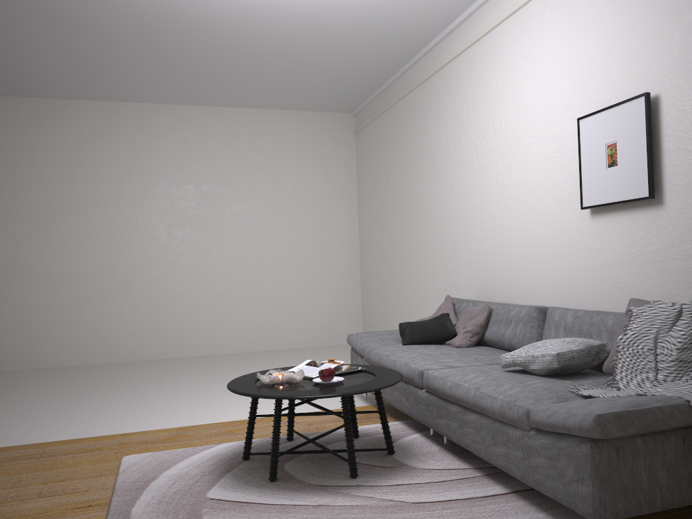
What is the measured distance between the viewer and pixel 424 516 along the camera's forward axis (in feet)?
7.96

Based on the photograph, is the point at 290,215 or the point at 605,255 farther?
the point at 290,215

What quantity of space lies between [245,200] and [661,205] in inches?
223

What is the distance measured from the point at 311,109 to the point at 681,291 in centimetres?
594

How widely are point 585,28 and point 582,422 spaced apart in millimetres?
2686

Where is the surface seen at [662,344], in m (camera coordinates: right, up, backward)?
(1.26, -0.37, -2.58)

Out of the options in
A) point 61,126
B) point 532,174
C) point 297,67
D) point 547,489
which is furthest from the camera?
point 61,126

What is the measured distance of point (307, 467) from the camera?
10.1 ft

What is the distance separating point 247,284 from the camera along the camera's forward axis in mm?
7862

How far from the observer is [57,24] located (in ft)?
16.8

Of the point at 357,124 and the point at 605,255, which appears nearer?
the point at 605,255

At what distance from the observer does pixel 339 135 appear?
8311 millimetres

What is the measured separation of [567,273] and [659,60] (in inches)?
56.1

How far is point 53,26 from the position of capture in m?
5.14

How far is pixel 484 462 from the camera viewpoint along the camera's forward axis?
3064 millimetres

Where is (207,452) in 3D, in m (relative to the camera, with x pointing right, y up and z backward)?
(-0.92, -1.10, -3.41)

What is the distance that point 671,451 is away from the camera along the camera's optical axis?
219cm

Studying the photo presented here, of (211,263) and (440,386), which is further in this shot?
(211,263)

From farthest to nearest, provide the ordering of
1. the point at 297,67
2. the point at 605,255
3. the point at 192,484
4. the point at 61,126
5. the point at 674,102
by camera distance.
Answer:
1. the point at 61,126
2. the point at 297,67
3. the point at 605,255
4. the point at 674,102
5. the point at 192,484

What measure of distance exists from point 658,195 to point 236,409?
325 centimetres

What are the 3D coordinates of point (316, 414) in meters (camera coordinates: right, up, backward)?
(-0.29, -0.84, -3.25)

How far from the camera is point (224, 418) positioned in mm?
4291

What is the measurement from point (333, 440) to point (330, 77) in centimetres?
451
